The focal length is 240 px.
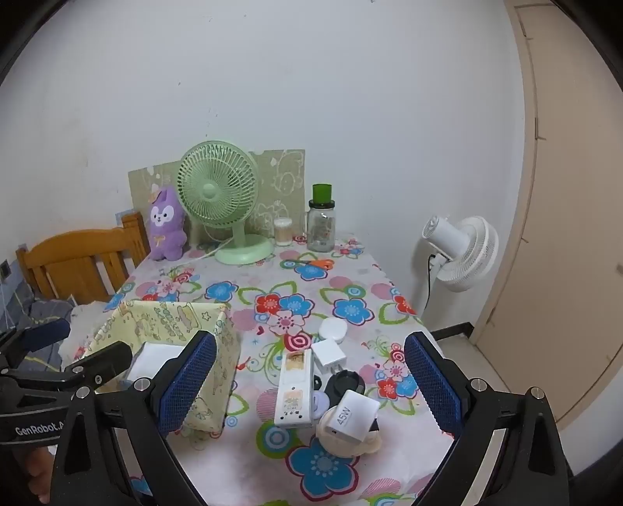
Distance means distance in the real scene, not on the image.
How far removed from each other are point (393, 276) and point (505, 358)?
88.2cm

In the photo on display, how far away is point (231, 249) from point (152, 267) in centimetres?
25.9

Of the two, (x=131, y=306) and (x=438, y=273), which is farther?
(x=438, y=273)

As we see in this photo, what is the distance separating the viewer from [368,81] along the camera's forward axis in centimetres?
57.3

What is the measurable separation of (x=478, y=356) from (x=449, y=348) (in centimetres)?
21.3

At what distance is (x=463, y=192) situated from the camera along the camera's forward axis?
80.1cm

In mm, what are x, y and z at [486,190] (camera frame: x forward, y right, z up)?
(806, 780, 336)

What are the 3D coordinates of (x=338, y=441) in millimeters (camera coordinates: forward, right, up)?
(223, 34, -203)

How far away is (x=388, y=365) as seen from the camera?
333 millimetres

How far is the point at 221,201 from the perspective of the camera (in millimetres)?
496

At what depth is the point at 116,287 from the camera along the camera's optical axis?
28.47 inches

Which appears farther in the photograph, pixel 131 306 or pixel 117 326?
pixel 131 306

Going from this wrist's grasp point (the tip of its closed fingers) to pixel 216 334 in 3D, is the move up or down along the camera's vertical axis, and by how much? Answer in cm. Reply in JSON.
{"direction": "down", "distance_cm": 4.5}

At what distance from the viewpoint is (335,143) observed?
0.669 meters

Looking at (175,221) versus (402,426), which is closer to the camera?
(402,426)

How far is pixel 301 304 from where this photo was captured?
0.472 m

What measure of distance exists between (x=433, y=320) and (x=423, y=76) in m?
1.149

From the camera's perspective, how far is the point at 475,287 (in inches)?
42.64

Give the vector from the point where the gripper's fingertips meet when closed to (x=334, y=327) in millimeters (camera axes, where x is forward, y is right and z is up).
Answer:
(263, 41, -65)

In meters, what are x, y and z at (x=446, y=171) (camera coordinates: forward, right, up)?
(0.752, 0.523, 0.363)

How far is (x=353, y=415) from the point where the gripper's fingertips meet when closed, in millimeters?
171

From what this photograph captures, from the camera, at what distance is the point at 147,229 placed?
687mm

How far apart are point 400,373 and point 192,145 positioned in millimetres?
776

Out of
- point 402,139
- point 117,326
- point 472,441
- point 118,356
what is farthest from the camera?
point 402,139

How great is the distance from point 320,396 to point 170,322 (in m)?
0.248

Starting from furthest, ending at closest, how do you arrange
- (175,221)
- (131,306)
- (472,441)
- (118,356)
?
1. (175,221)
2. (131,306)
3. (118,356)
4. (472,441)

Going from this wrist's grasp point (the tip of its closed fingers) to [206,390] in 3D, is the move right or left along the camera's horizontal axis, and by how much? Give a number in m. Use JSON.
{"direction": "left", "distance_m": 0.111}
